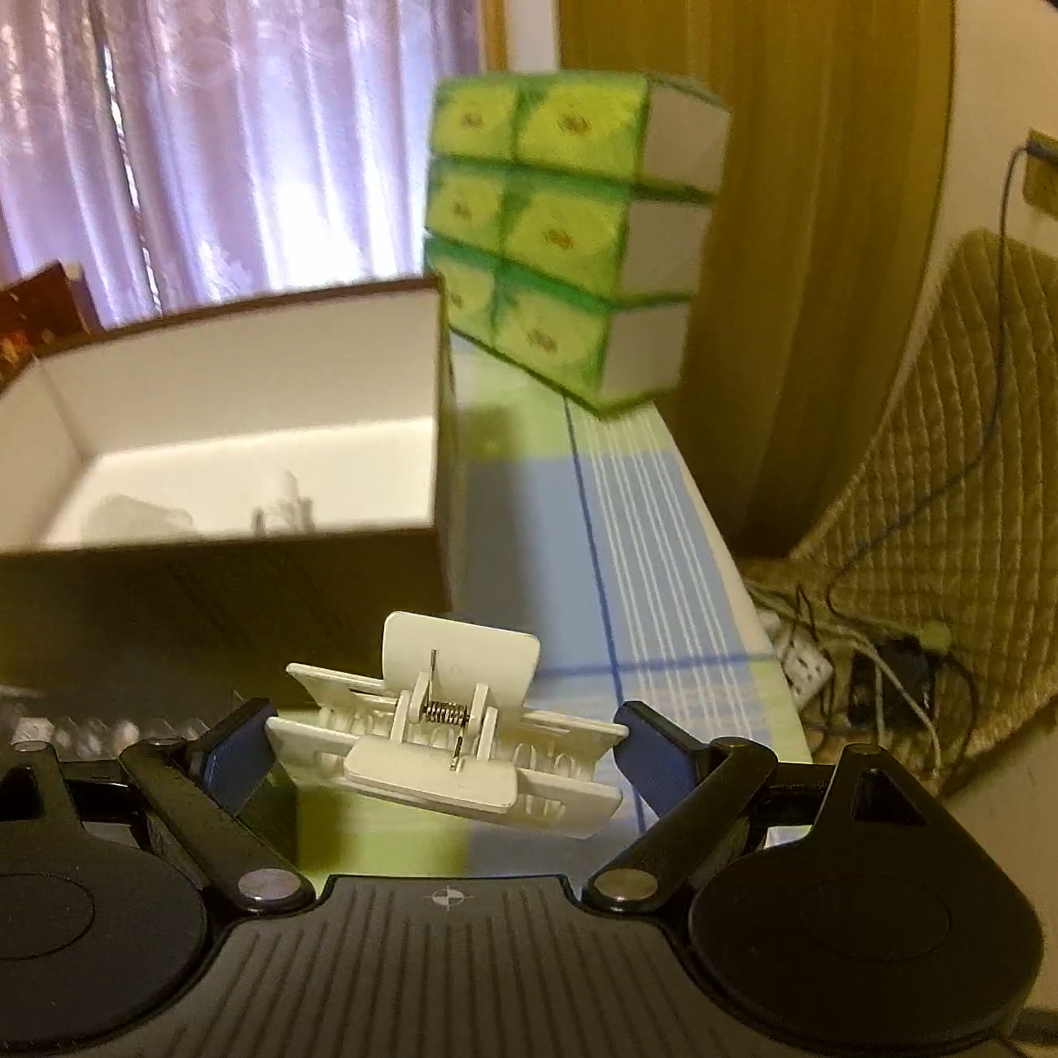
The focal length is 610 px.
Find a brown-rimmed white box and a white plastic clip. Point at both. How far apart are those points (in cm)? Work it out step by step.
Brown-rimmed white box: at (225, 490), depth ≈ 41.6 cm
White plastic clip: at (441, 732), depth ≈ 12.6 cm
Difference in the image plane ≈ 18.1 cm
Depth difference = 41.6 - 12.6 = 29.0 cm
Distance = √(difference in the image plane² + depth difference²) = √(18.1² + 29.0²) = 34.2 cm
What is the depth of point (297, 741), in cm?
12.1
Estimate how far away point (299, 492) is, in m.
0.41
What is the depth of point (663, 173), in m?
0.33
